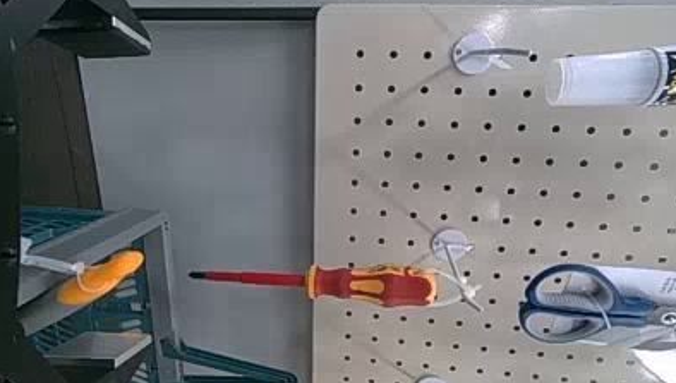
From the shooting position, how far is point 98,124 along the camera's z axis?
0.402 metres

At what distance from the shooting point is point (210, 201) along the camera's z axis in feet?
1.347

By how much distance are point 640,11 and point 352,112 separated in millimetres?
239

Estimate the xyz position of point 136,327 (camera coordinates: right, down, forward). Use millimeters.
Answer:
(-178, 120, 322)

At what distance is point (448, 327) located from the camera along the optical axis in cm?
38.7

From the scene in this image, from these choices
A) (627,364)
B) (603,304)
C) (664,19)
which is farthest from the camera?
(627,364)

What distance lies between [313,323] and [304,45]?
0.288m

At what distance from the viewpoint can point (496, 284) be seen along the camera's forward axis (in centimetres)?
36.8

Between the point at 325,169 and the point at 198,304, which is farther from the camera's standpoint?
the point at 198,304

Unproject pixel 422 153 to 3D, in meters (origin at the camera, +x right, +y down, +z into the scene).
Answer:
(0.077, -0.034, 0.341)

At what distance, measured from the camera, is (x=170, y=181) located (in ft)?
1.343

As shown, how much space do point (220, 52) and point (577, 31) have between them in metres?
0.315

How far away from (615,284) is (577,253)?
85 mm

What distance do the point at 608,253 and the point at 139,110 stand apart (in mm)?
486

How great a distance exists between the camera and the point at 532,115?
0.323 m

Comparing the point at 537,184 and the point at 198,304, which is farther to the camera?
the point at 198,304

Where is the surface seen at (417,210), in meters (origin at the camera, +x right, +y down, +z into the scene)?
(0.076, 0.018, 0.356)

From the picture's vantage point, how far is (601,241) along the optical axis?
34.5 cm

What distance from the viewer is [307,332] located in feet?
1.448

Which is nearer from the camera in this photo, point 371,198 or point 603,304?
point 603,304

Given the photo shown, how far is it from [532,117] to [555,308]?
0.520 ft

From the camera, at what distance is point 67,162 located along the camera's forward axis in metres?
0.407

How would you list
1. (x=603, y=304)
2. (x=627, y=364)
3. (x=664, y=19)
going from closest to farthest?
1. (x=603, y=304)
2. (x=664, y=19)
3. (x=627, y=364)
